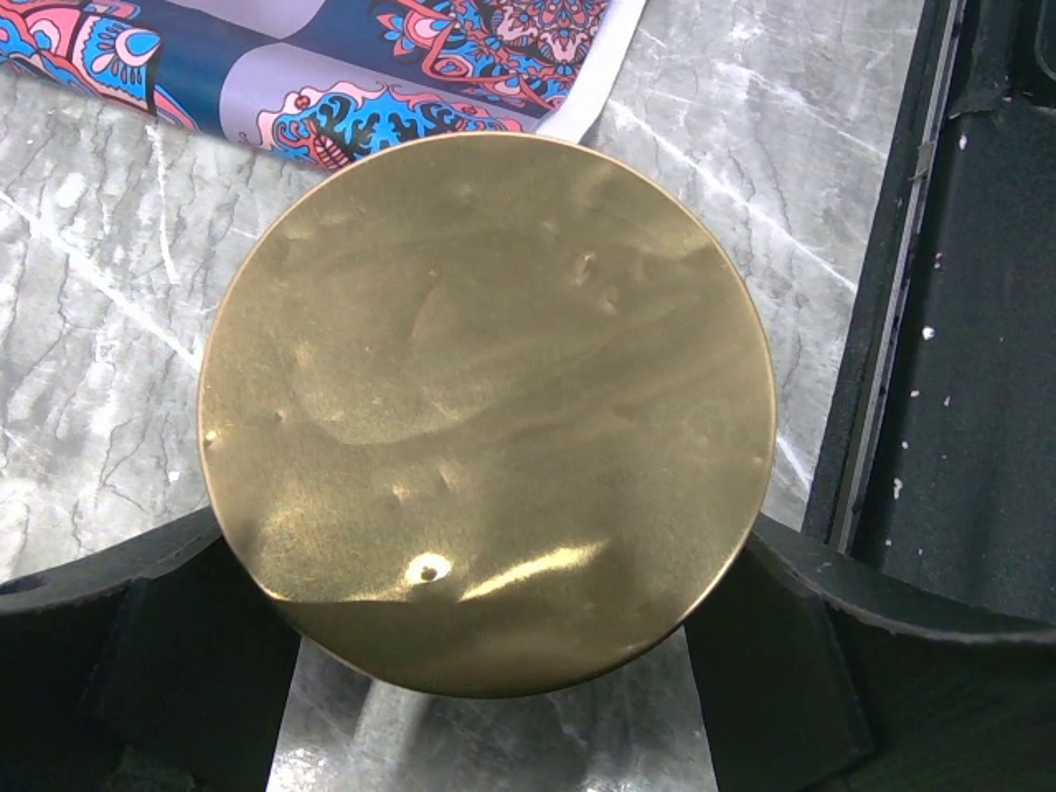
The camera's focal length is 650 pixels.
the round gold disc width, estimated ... 79 millimeters
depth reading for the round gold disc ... 87 millimeters
